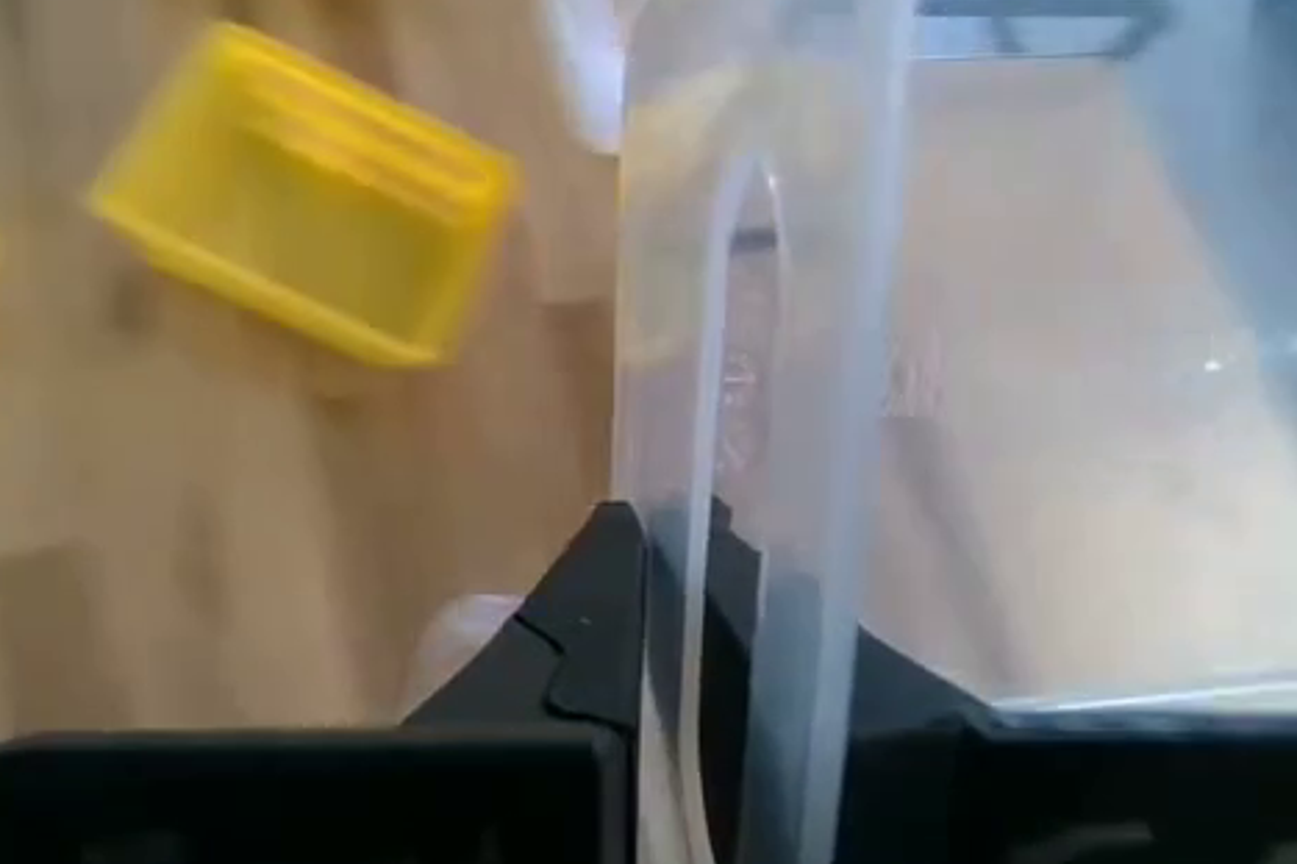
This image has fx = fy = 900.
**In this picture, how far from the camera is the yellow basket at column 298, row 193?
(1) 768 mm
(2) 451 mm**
(2) 451 mm

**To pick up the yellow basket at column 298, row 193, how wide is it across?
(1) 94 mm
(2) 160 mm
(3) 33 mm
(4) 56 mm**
(2) 160 mm

